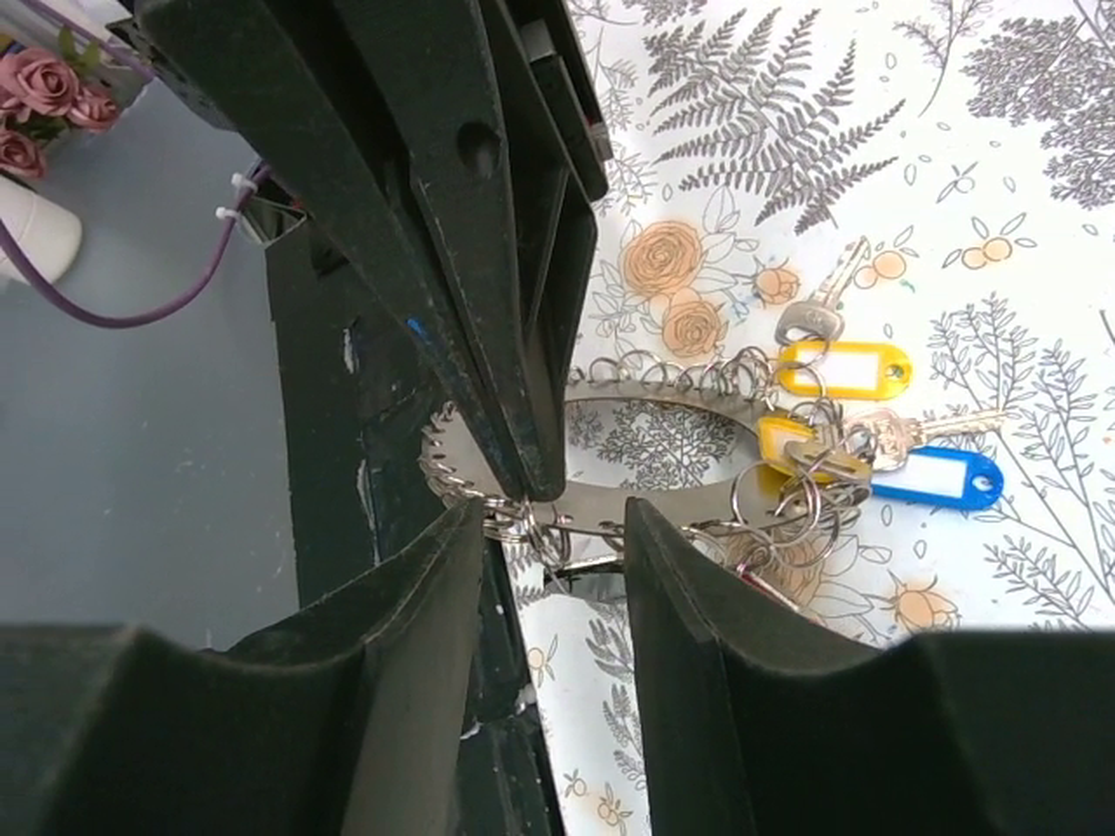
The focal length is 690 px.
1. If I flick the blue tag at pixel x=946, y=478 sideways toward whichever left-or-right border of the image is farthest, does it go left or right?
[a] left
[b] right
a
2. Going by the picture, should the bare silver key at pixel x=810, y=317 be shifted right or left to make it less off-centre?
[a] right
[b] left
b
